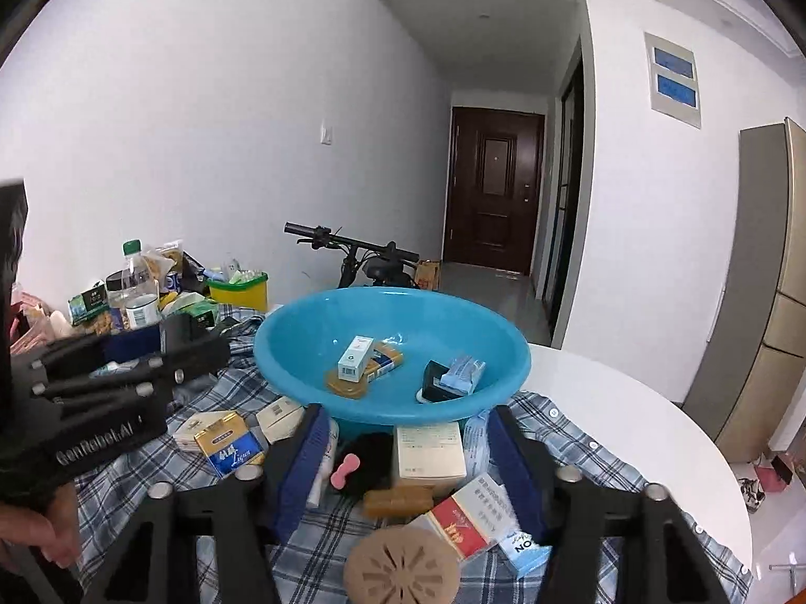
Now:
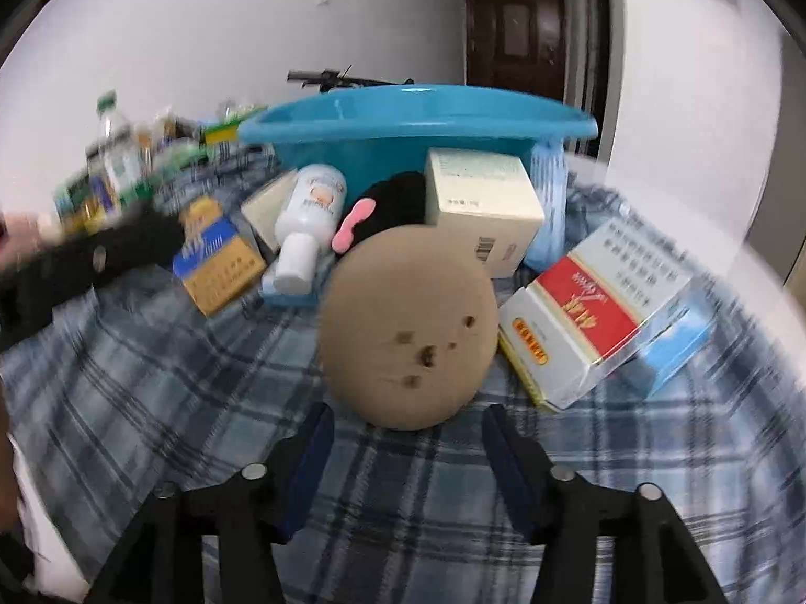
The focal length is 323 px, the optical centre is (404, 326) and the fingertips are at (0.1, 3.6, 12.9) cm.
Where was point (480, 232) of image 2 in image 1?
[424, 484]
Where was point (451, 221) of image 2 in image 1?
[405, 482]
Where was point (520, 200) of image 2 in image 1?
[452, 463]
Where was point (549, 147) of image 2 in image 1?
[479, 418]
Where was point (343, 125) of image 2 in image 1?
[338, 406]
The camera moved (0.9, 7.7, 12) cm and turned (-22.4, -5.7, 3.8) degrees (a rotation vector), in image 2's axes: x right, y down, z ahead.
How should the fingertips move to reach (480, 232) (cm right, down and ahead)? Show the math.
Match in image 1: (424, 484)
Lens distortion: too large to triangulate
Estimated depth ~ 15.9 cm
Right of the camera ~ 4.0 cm
Down from the camera ~ -4.9 cm
Offset = (right, down, depth) - fingertips = (4.0, -4.9, 15.9) - (0.1, 3.6, 12.9) = (3.9, -8.5, 3.0) cm
Would the fingertips close on that exact spot? no
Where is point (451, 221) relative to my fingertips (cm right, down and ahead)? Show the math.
Match in image 1: (405, 482)
Lens distortion: too large to triangulate
Estimated depth ~ 15.4 cm
Right of the camera ~ 2.3 cm
Down from the camera ~ -5.2 cm
Offset = (right, down, depth) - fingertips = (2.3, -5.2, 15.4) - (0.1, 3.6, 12.9) = (2.2, -8.8, 2.5) cm
Would the fingertips close on that exact spot? no
